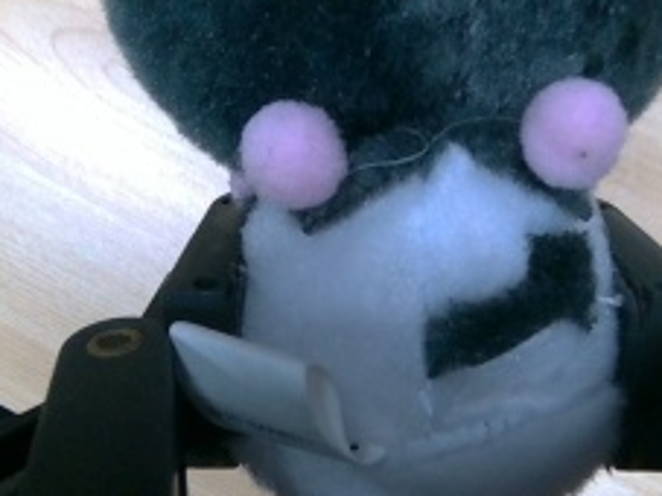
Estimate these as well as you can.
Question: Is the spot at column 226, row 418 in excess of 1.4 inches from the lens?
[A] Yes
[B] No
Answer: [A] Yes

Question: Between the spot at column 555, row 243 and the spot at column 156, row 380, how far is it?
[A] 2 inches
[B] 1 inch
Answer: [A] 2 inches

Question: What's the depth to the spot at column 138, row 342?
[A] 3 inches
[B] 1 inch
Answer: [A] 3 inches

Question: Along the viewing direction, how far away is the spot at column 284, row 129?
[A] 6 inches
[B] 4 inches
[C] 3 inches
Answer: [C] 3 inches

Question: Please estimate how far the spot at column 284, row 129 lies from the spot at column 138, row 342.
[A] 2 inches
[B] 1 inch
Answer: [B] 1 inch

